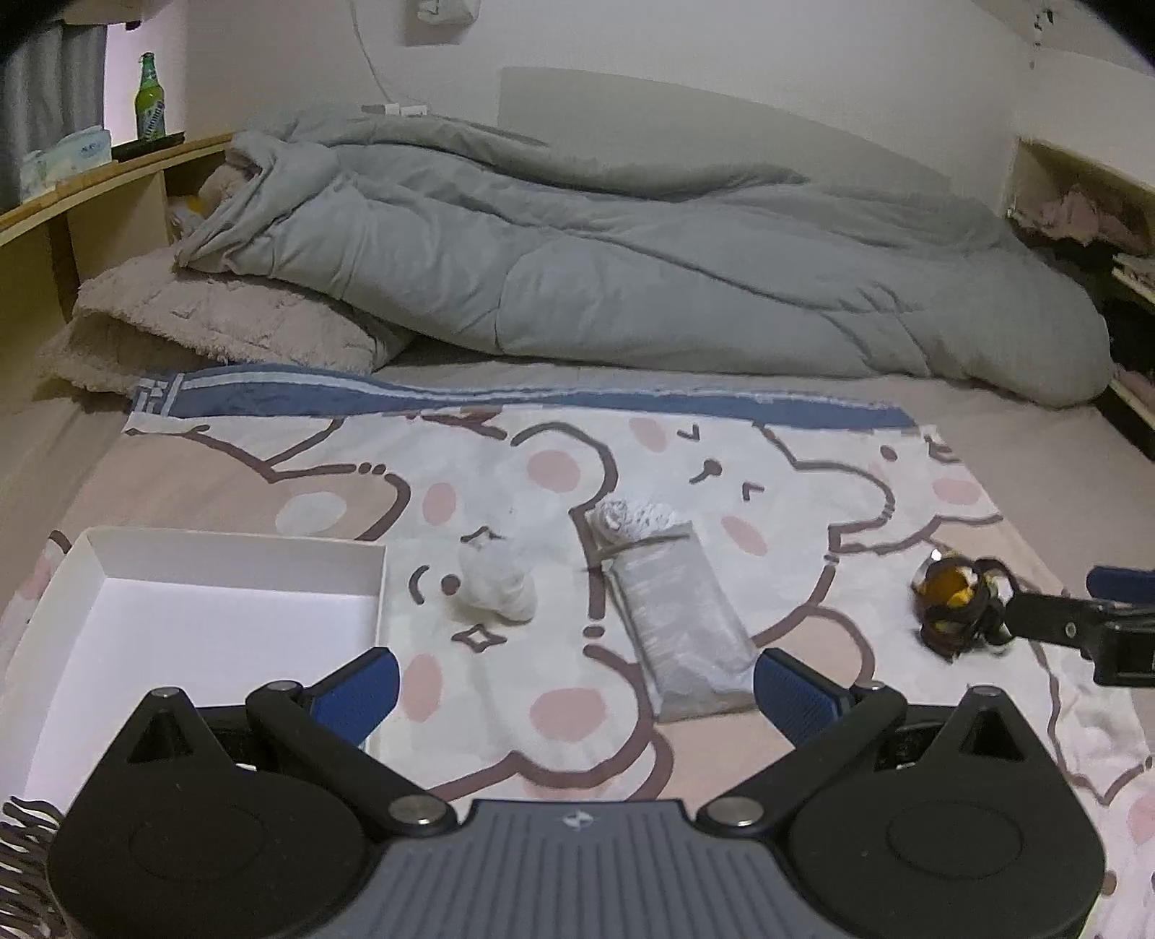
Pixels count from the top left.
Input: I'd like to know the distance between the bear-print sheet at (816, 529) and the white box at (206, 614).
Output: 51.6 cm
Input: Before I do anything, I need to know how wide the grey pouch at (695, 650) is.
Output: 7.0 cm
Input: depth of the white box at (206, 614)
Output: 32.9 cm
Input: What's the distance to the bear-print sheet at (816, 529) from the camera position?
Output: 46.2 cm
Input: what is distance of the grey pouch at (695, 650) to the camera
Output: 33.8 cm
